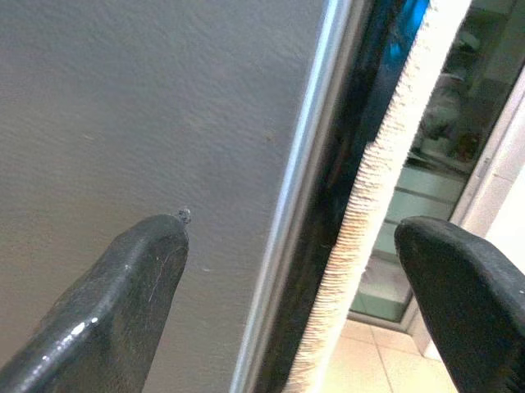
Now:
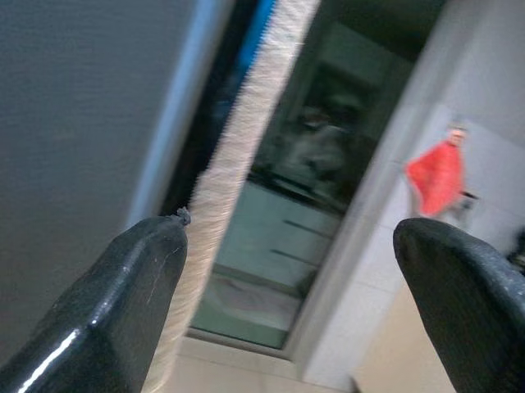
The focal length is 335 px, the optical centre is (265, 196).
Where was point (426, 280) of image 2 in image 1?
on the gripper
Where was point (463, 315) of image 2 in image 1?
on the gripper
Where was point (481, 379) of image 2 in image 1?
on the gripper
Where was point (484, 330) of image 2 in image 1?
on the gripper
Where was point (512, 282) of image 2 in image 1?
on the gripper
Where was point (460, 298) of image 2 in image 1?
on the gripper
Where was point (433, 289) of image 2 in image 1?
on the gripper
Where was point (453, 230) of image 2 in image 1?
on the gripper
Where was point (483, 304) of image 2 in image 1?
on the gripper
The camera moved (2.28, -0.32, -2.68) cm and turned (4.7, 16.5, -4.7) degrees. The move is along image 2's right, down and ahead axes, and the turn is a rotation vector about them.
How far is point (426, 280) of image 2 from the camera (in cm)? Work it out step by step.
In image 1: it moves with the camera, so can't triangulate
Depth ≈ 8.4 cm
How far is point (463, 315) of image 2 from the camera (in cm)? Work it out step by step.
In image 1: it moves with the camera, so can't triangulate
Depth ≈ 6.9 cm
